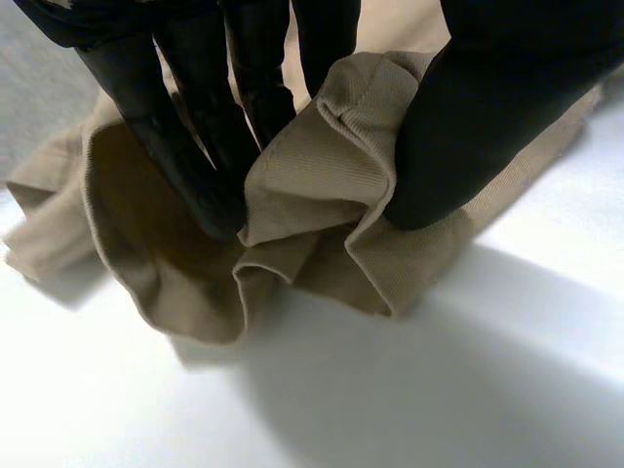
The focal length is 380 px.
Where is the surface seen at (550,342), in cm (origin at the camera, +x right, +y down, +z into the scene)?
(10.5, 4.7, 16.8)

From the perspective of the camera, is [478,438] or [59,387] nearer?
[478,438]

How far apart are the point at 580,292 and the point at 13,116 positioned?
29.06 inches

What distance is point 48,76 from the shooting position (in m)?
0.59

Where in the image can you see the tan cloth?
(312, 185)

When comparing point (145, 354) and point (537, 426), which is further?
point (145, 354)

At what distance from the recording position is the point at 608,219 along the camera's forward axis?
0.637ft

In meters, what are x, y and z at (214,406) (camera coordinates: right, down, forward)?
(-0.052, 0.089, 0.201)

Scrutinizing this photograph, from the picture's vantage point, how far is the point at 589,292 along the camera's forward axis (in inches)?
6.92

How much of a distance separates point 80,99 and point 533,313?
2.332ft

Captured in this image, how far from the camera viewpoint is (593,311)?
17.1 centimetres

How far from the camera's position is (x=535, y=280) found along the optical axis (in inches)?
7.37

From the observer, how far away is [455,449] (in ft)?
0.50

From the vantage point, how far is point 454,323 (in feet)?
0.61

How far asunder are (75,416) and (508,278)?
0.26 metres

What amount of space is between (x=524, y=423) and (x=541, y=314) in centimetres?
5.1

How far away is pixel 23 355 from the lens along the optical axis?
282 mm
